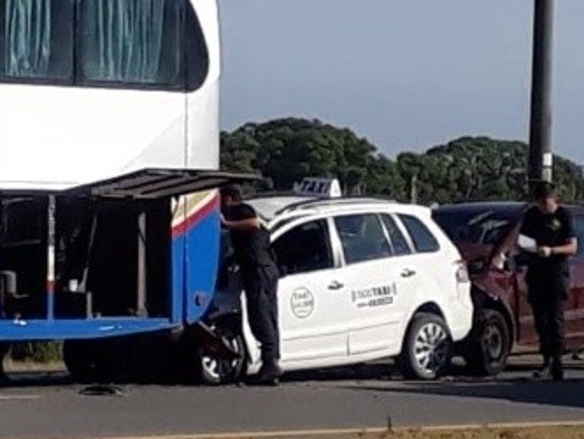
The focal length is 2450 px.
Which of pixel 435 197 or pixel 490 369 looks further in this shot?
pixel 435 197

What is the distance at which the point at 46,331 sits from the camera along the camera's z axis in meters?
20.2

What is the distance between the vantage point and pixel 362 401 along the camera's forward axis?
18.7 m

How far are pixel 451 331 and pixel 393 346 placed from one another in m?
0.64

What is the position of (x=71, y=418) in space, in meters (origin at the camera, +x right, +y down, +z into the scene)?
(-1.52, 1.37, 16.89)

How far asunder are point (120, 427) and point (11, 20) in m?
4.78

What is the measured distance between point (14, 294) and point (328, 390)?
2.73m

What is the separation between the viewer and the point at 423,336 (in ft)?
70.9

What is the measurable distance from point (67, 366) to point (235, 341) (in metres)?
2.26

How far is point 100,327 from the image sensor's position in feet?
67.4

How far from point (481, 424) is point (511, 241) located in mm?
6426

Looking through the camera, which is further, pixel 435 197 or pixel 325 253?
pixel 435 197

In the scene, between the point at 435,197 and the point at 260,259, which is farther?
the point at 435,197

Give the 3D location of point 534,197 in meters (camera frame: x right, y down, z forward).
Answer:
(2.34, -0.21, 23.74)

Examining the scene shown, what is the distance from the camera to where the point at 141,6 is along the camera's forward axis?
20.8 meters

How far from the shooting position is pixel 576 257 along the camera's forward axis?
2384cm

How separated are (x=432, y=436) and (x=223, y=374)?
5534mm

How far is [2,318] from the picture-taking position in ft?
65.7

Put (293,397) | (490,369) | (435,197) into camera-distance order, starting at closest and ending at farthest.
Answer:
(293,397), (490,369), (435,197)

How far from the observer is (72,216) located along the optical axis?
67.3 ft

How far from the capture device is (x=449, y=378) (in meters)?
22.0

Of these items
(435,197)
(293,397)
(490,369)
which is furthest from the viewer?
(435,197)

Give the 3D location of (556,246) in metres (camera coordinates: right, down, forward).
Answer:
(2.26, 0.23, 20.95)
